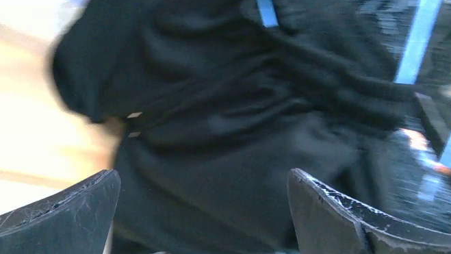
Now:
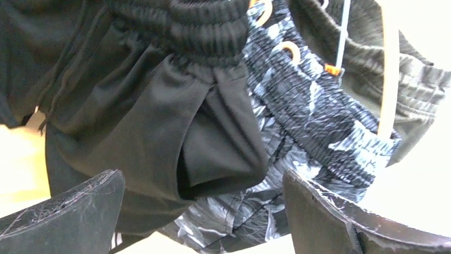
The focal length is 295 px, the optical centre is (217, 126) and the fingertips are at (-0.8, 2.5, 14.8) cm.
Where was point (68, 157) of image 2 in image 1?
[144, 165]
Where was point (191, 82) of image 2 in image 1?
[337, 141]
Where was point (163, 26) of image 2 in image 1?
[327, 86]
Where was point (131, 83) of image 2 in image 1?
[260, 122]
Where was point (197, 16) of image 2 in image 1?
[374, 89]
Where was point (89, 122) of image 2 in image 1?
[192, 143]
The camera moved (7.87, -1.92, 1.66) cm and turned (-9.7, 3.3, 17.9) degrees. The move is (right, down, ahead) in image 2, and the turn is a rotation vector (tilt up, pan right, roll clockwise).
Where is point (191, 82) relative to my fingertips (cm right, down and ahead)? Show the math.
Same point in image 1: (337, 141)
Lens distortion: small
Without the rotation = (337, 141) rotated by (9.7, -3.3, -17.9) degrees = (311, 57)
Parallax in x = 311 - 191 = 120 px
Pixels from centre = 311 - 217 = 94 px
Depth = (focal length * move right - pixels from centre * move ahead) / parallax = (295 * 7.87 - 94 * 1.66) / 120 = (2321.65 - 156.04) / 120 = 2165.61 / 120 = 18.0 cm
Right of the camera = (x - centre x) * depth / focal length = (191 - 217) * 18.0 / 295 = -1.6 cm
Down from the camera = (y - centre y) * depth / focal length = (82 - 126) * 18.0 / 295 = -2.7 cm
Offset = (right, down, depth) - fingertips = (-1.6, -2.7, 18.0) - (-0.8, 2.5, 14.8) = (-0.8, -5.2, 3.2) cm
Is that point where the fingertips would close? no
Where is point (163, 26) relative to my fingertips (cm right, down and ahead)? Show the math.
Same point in image 1: (327, 86)
Lens distortion: small
Without the rotation = (327, 86) rotated by (9.7, -3.3, -17.9) degrees = (287, 5)
Parallax in x = 287 - 163 = 124 px
Pixels from centre = 287 - 217 = 70 px
Depth = (focal length * move right - pixels from centre * move ahead) / parallax = (295 * 7.87 - 70 * 1.66) / 124 = (2321.65 - 116.2) / 124 = 2205.45 / 124 = 17.8 cm
Right of the camera = (x - centre x) * depth / focal length = (163 - 217) * 17.8 / 295 = -3.3 cm
Down from the camera = (y - centre y) * depth / focal length = (26 - 126) * 17.8 / 295 = -6.0 cm
Offset = (right, down, depth) - fingertips = (-3.3, -6.0, 17.8) - (-0.8, 2.5, 14.8) = (-2.5, -8.5, 3.0) cm
Is that point where the fingertips would close? no
